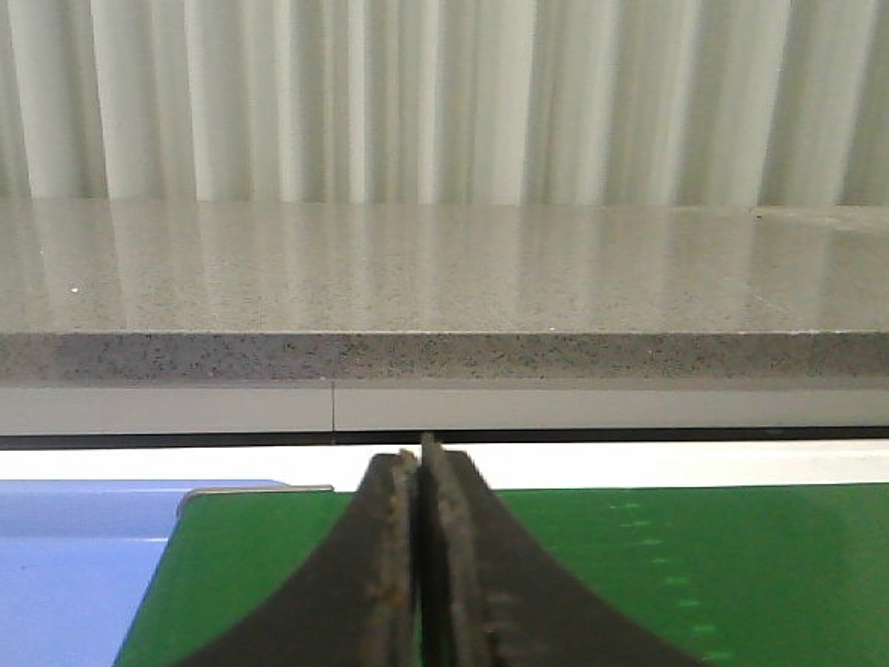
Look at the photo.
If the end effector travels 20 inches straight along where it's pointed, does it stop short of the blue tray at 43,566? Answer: No.
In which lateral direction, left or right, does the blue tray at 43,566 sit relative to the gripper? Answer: Left, as far as I can tell.
